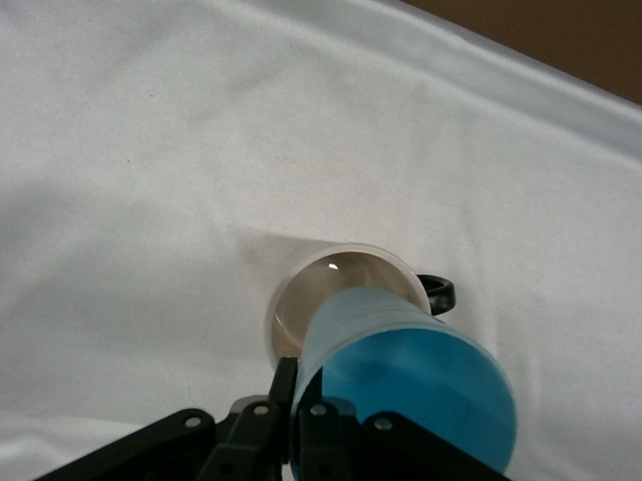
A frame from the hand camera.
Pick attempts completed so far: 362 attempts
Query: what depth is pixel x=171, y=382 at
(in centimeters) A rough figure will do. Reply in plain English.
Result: The camera is 28 cm from pixel x=171, y=382.
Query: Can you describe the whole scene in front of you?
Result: My black gripper is at a blue cup, which is tilted so that its open end faces the camera. Just behind it is a mug with a pale rim and a black handle. They are over a wrinkled white cloth, with a brown area showing in the top right corner.
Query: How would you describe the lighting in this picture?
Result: Fairly dim, with soft shadows.
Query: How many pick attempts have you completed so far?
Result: 362 attempts
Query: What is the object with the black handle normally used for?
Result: It is normally used for drinking beverages such as coffee or tea.
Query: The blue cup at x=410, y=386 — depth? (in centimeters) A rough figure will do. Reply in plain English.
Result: I'd estimate 19 cm.
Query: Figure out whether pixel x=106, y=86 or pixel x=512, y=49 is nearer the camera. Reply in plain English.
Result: Pixel x=106, y=86 is nearer the lens.
